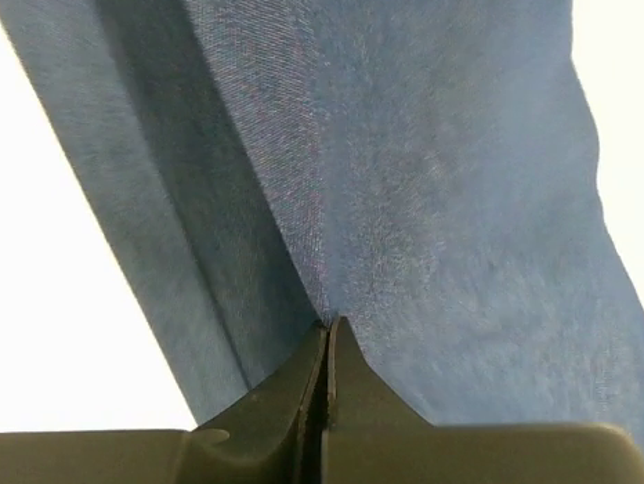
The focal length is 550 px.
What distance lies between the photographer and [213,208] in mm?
169

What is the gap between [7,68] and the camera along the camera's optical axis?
0.508 ft

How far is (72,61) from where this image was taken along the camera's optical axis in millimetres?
155

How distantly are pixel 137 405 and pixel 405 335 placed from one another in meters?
0.10

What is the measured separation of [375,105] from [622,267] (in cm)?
18.6

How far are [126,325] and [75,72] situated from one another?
81mm

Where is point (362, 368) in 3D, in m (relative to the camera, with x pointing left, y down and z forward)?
(-0.008, 0.025, 0.105)

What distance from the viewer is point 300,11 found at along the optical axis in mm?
160

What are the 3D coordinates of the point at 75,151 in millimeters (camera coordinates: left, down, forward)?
(72, -26, 163)

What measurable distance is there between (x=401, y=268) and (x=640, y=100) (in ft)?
0.53

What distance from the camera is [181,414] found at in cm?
20.1

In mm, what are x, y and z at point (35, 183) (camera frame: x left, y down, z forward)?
(85, -17, 164)

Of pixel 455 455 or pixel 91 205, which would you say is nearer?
pixel 455 455

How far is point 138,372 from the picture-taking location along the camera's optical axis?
0.19 meters

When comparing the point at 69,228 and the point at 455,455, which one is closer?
the point at 455,455

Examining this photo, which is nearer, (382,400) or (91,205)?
(382,400)

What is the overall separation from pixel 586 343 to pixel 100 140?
0.24m

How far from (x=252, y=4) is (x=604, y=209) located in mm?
205

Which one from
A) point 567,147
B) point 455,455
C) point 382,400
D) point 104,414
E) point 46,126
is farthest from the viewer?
point 567,147

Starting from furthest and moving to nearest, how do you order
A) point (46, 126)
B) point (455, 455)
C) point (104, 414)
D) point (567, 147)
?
point (567, 147) → point (104, 414) → point (46, 126) → point (455, 455)

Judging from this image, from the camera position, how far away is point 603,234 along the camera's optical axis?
0.890 ft

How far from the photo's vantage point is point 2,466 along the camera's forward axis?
33 millimetres

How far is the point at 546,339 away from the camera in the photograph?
252 millimetres
